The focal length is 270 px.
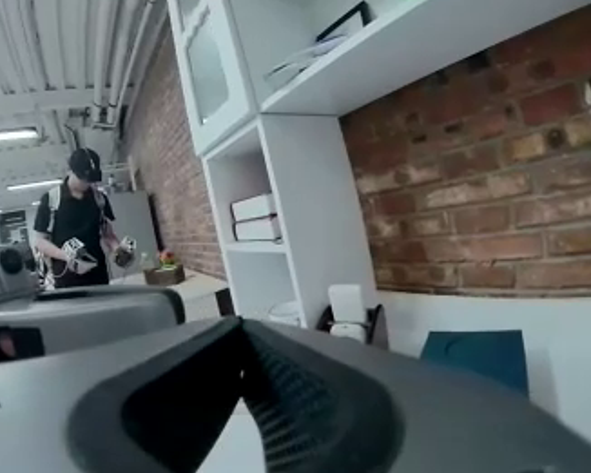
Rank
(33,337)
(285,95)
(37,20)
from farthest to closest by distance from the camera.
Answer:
(37,20)
(285,95)
(33,337)

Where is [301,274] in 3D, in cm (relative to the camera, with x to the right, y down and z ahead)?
(1.2, 7.0, 50.9)

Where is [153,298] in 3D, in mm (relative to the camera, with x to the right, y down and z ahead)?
(-63, 30, 114)

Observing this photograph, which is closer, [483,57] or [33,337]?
[33,337]

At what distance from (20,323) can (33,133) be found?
3.64 m

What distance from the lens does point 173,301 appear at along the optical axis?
0.390ft

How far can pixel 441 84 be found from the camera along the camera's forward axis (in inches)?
19.15

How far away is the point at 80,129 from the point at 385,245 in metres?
3.88

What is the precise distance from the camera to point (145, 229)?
2405mm

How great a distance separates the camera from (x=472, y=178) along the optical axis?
0.51 m

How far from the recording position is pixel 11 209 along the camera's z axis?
247.6 centimetres

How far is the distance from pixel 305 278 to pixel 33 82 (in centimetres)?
333.2

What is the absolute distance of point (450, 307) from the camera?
0.54 metres

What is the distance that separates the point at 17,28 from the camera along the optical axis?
103.0 centimetres

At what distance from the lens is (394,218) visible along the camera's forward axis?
0.67m

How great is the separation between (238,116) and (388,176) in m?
0.38

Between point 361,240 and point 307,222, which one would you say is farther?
point 361,240

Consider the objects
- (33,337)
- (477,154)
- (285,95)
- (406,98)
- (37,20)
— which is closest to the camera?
(33,337)

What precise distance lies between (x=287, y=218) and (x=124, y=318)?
39.8 cm

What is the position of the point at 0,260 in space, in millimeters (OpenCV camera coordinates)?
(-176, 23, 112)

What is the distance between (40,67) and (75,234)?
2.02 m

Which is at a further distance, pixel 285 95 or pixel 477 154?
pixel 477 154

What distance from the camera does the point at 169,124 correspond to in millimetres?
1696
